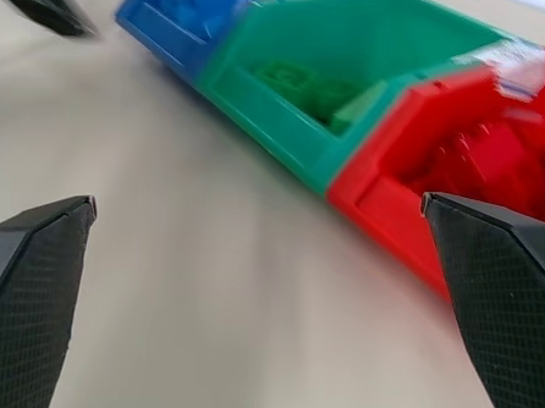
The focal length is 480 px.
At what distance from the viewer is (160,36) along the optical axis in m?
0.33

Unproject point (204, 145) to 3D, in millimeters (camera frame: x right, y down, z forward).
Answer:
(-42, -36, 297)

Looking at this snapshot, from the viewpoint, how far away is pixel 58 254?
8.0cm

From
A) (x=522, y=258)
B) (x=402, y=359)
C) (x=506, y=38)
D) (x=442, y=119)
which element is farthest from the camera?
(x=506, y=38)

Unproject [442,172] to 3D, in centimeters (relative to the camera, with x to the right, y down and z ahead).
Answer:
(8.7, -1.6, 25.4)

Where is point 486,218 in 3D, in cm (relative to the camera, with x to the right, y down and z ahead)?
(3.6, 0.2, 8.4)

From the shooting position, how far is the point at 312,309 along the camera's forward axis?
21.7cm

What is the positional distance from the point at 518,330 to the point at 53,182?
9.33 inches

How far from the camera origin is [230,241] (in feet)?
0.79

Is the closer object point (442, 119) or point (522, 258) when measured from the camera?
point (522, 258)

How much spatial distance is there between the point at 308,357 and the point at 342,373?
1.4 centimetres

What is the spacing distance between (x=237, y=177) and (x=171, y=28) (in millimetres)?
125

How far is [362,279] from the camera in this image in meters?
0.23

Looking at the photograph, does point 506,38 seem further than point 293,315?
Yes

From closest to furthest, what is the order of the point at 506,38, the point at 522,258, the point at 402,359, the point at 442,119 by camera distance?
the point at 522,258
the point at 402,359
the point at 442,119
the point at 506,38

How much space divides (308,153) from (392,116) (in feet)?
0.15

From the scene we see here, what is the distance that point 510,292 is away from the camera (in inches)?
3.01

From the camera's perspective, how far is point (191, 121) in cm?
31.6

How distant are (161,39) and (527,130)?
0.23m

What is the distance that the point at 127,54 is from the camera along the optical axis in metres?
0.38

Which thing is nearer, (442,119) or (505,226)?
(505,226)

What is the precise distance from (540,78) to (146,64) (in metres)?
0.27

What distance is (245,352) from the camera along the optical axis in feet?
0.65
